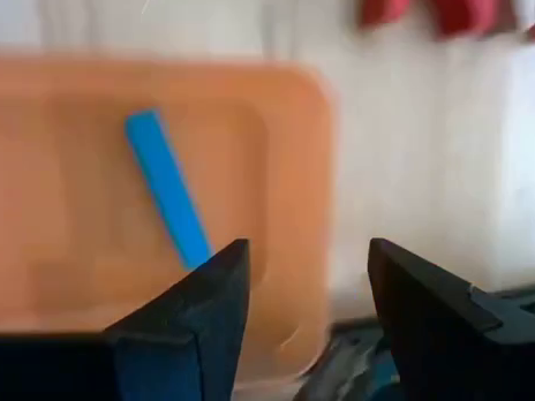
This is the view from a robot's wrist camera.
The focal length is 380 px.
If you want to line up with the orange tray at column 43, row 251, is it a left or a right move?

The orange tray at column 43, row 251? left.

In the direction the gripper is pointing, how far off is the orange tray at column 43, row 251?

Estimated 6.5 centimetres.

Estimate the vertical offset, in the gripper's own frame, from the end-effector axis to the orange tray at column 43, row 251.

Go 3.5 centimetres down.

